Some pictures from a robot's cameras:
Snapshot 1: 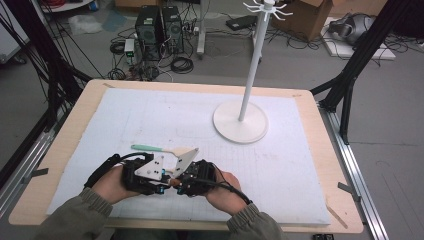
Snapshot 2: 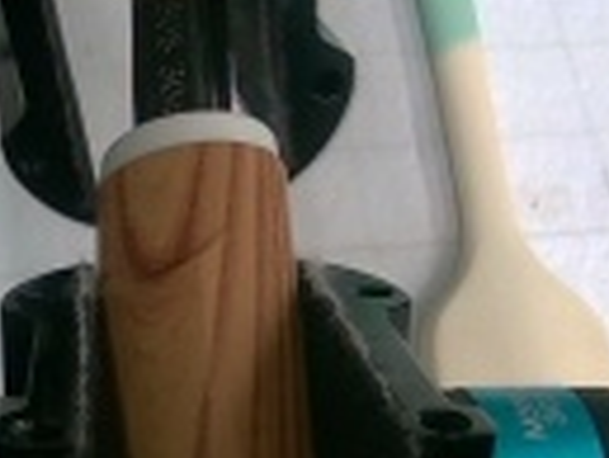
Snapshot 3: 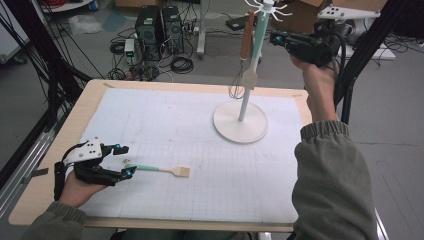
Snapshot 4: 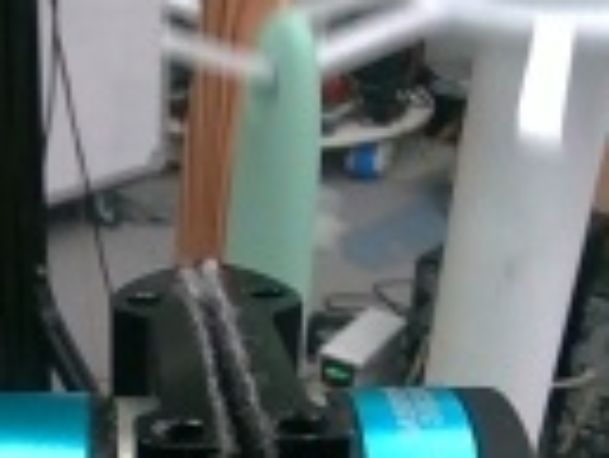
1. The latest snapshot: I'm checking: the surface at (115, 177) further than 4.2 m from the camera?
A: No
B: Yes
A
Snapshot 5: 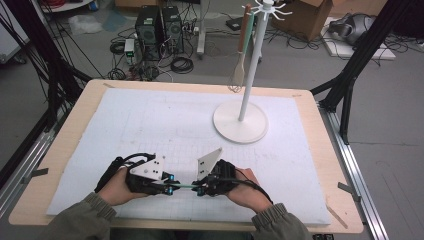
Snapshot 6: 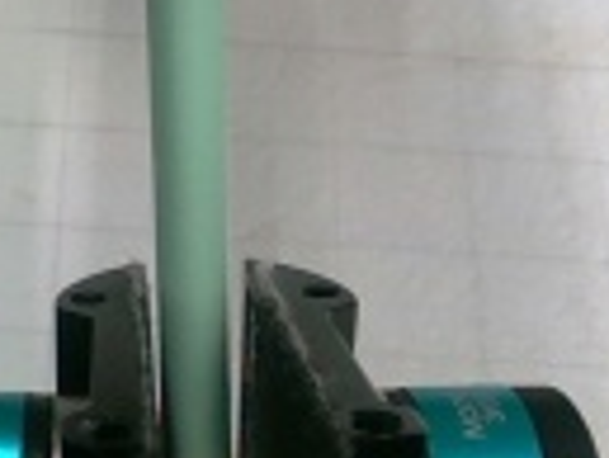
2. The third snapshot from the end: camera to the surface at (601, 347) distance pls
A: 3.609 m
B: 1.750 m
B
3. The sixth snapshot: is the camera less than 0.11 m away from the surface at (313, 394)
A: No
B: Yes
B
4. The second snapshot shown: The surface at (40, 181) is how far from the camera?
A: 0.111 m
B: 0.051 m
A
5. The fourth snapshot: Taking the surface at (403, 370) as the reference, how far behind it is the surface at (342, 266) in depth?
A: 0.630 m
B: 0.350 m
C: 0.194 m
A
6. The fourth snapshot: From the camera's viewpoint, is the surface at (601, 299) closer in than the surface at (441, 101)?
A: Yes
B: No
A
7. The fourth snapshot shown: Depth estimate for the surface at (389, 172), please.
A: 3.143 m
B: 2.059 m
A
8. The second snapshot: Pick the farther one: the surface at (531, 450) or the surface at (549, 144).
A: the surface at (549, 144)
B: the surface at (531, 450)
A
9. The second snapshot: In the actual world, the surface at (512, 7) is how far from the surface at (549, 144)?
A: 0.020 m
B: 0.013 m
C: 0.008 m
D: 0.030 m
D
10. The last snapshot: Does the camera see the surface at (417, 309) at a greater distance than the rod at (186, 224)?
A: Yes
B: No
A
